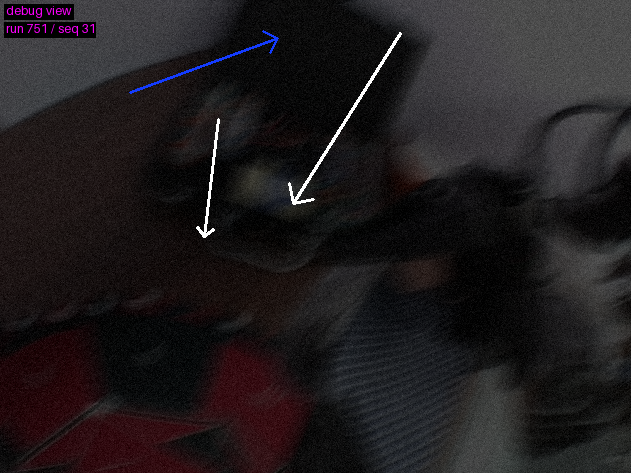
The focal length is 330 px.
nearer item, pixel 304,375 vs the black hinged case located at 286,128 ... Pixel 304,375
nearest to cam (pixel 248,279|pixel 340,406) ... Pixel 340,406
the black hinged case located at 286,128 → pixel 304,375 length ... 40.8 cm
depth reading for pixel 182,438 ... 23.6 cm
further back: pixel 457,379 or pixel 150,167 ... Pixel 150,167
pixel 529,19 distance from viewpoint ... 41.7 cm
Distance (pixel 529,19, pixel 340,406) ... 66.3 cm
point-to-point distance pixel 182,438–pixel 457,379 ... 23.6 cm
